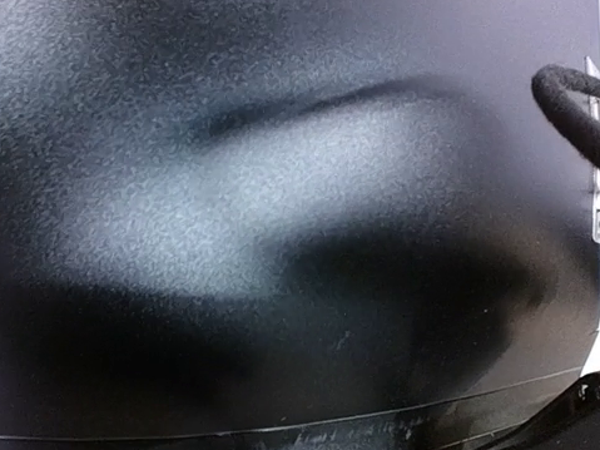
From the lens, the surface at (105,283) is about 3.6 inches away.
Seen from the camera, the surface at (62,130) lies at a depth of 3.5 inches.
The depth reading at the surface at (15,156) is 3.3 inches.
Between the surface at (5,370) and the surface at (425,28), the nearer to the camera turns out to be the surface at (5,370).
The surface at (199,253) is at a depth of 4.0 inches.
